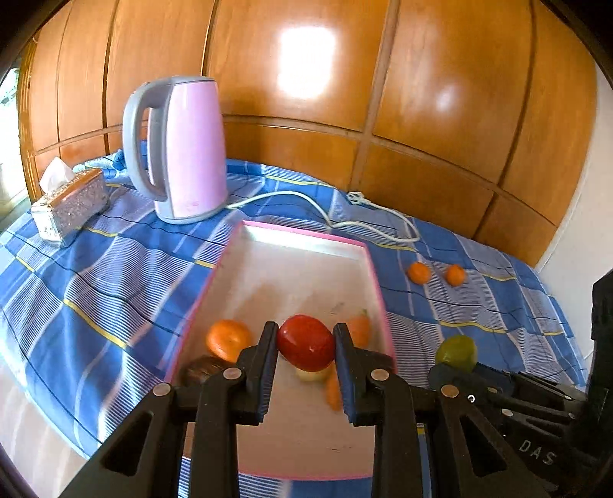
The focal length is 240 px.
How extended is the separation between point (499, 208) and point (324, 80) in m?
0.560

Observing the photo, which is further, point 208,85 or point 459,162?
point 459,162

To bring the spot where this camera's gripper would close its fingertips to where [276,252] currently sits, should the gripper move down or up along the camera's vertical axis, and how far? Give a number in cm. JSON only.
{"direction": "up", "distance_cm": 5.5}

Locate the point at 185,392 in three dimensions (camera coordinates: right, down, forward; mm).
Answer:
(-44, 47, 71)

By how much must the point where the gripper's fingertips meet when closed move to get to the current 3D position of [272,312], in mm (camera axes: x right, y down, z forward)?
(-35, 15, 122)

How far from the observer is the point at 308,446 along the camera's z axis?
150 mm

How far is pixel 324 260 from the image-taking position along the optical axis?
0.336 m

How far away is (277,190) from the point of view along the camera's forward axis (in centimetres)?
49.4

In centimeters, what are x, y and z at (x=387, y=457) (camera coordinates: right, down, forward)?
(2.2, 4.9, 4.3)

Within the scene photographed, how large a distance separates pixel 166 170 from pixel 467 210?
676mm

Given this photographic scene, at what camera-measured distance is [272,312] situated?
0.252m

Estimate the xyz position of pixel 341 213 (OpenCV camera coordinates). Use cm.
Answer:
(7.5, -10.6, 45.6)

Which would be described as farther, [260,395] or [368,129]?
[368,129]

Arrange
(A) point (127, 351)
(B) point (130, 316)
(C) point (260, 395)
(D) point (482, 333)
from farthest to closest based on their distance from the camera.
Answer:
(D) point (482, 333) → (B) point (130, 316) → (A) point (127, 351) → (C) point (260, 395)

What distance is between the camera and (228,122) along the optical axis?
45.0cm

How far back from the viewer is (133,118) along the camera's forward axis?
190mm

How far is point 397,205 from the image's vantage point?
533mm

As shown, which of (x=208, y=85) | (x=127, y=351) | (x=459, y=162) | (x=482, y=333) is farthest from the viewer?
(x=459, y=162)

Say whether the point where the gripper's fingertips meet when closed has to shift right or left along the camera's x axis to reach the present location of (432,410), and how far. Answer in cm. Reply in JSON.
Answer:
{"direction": "right", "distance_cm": 4.5}

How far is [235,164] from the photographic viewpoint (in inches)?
19.18

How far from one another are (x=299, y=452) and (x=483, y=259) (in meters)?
0.565

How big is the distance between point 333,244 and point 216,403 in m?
0.298

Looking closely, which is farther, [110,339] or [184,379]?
[110,339]

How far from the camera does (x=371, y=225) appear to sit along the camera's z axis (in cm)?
42.8

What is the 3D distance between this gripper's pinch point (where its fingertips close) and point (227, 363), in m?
0.091

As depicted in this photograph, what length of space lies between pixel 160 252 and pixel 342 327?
0.297 metres

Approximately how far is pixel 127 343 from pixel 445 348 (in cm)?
27.8
